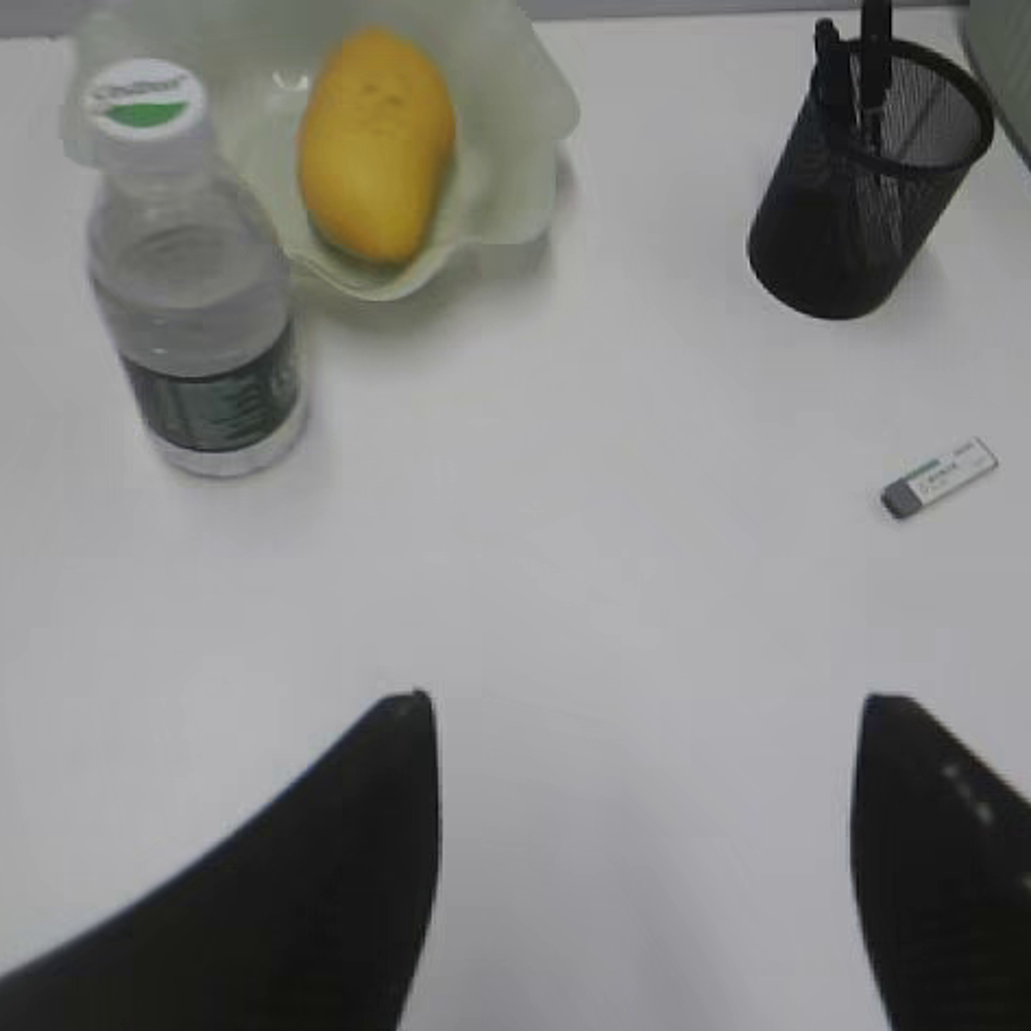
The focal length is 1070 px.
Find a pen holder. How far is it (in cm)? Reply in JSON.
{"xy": [866, 179], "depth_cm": 44.1}
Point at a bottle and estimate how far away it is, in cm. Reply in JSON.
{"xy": [188, 262], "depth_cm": 31.6}
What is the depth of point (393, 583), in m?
0.409
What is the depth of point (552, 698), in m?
0.398
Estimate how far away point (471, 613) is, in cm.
40.9
